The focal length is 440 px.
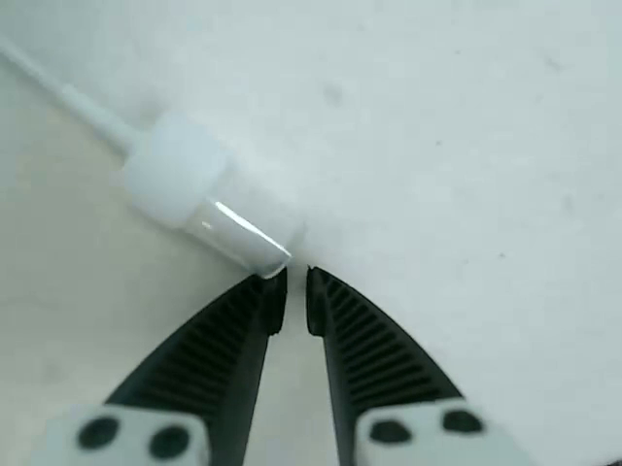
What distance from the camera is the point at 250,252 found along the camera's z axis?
14.7 cm

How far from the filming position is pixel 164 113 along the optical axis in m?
0.13

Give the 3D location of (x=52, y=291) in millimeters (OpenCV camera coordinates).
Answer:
(-89, 20, 148)

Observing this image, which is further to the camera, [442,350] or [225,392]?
[442,350]

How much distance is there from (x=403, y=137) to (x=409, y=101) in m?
0.01

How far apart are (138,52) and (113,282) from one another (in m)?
0.07

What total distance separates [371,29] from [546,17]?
54mm

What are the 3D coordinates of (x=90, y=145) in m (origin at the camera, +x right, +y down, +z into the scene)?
(-0.069, -0.027, 0.132)

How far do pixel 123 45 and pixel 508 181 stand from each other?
0.13 metres

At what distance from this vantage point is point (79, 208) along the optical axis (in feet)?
0.46

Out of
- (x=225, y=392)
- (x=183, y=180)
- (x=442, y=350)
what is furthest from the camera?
(x=442, y=350)

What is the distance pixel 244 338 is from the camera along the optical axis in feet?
0.35

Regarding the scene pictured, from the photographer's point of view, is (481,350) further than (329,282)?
Yes

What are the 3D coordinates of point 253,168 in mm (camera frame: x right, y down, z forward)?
(-21, -21, 139)

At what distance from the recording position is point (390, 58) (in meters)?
0.13

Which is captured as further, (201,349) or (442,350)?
(442,350)

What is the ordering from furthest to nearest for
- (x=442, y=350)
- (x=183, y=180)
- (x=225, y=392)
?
(x=442, y=350) > (x=183, y=180) > (x=225, y=392)

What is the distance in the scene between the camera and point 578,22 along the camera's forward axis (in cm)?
13.4

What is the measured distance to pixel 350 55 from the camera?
129mm

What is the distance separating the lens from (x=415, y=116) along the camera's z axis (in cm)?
13.9

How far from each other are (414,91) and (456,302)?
82mm

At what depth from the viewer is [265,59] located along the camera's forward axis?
0.13 m

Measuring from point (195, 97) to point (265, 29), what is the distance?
2.8 centimetres
